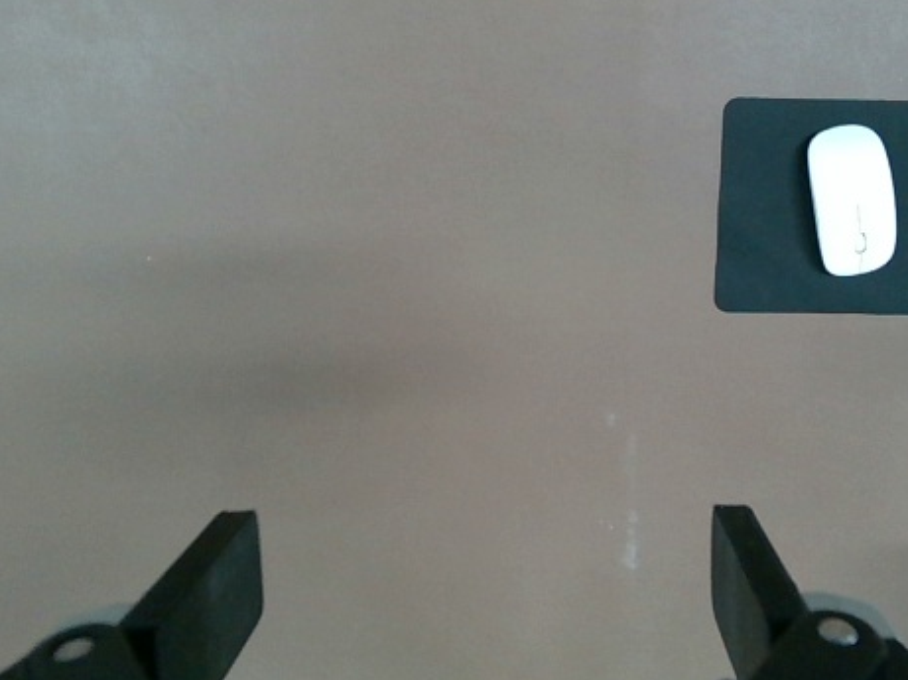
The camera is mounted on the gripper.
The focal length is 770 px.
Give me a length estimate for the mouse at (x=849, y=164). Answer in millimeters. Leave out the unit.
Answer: 110
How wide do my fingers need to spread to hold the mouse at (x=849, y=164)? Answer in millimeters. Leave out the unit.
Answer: 57
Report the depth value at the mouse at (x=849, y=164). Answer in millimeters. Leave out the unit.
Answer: 551
